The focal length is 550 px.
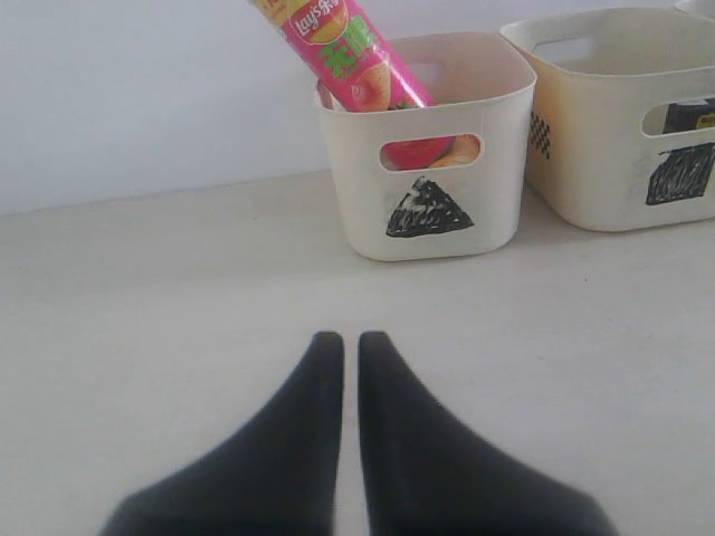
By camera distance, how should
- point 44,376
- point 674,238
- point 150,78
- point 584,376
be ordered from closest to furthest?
point 584,376, point 44,376, point 674,238, point 150,78

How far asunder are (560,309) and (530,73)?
0.610 ft

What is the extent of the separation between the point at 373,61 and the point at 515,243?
20.0cm

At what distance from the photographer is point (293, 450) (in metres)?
0.069

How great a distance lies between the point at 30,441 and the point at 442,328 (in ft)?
0.947

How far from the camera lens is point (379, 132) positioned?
0.406 m

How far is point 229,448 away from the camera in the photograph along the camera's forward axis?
0.070 meters

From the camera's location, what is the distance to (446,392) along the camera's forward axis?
13.92 inches

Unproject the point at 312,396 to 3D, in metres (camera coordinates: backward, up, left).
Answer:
(-0.085, -0.024, 0.007)

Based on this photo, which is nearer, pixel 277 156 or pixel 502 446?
pixel 502 446

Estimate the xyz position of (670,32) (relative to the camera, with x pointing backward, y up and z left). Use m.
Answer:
(-0.548, 0.208, -0.312)

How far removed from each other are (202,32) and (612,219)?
446 millimetres

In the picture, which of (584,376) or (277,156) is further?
(277,156)

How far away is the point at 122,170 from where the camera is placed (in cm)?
66.2

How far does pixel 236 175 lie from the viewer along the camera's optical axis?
67.4 cm

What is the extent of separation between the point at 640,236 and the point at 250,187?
1.377ft

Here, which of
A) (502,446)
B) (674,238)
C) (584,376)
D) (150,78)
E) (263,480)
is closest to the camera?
(263,480)

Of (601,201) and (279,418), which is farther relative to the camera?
(601,201)

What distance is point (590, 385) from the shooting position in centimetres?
34.4

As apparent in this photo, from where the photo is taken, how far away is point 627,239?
1.546 feet

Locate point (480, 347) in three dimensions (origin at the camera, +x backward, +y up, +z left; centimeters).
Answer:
(-38.4, -7.3, -8.8)

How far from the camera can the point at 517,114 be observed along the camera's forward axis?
40.8 centimetres

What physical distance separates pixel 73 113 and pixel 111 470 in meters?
0.436
